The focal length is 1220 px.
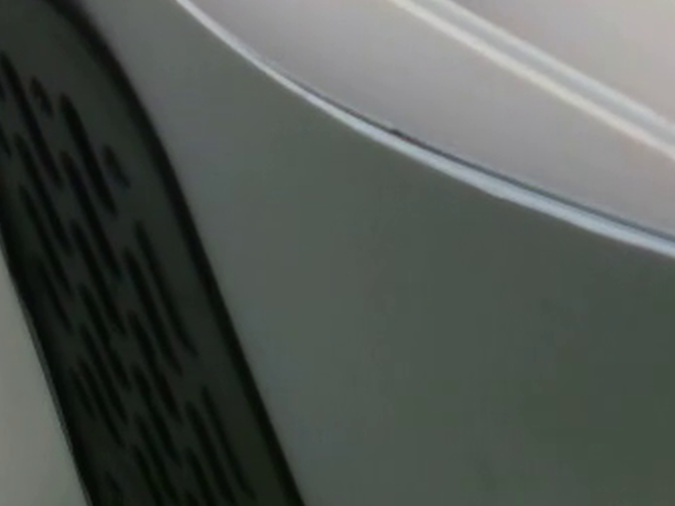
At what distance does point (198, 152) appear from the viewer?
21.1cm

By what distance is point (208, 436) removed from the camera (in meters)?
0.272

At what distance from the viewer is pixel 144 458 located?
1.065ft

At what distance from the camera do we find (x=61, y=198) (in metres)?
0.274

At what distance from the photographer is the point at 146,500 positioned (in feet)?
1.125

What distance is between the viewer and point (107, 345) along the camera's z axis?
300 mm

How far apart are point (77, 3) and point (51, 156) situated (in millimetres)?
44

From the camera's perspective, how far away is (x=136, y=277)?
0.259 meters

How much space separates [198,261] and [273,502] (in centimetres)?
5.9

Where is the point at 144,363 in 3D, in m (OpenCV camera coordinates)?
(-0.044, 0.026, 0.285)

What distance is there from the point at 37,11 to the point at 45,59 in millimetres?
11

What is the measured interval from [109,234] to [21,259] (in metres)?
0.075

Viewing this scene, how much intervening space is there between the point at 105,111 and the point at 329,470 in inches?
3.06

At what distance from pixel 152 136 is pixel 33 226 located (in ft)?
0.294

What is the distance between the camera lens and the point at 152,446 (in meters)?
0.312

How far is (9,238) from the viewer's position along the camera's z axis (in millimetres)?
327

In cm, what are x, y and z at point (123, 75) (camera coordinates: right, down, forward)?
(-3.8, -3.1, 22.5)

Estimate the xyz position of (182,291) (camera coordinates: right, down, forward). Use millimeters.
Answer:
(-30, 8, 241)
